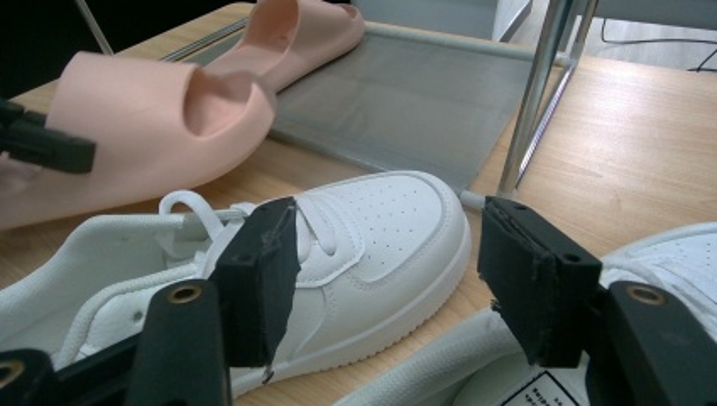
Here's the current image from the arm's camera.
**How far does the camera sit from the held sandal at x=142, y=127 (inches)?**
9.6 inches

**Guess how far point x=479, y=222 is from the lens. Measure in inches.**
10.4 inches

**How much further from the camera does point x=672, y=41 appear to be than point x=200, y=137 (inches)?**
58.1 inches

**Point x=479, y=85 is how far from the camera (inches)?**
15.4 inches

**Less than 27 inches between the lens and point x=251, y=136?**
yes

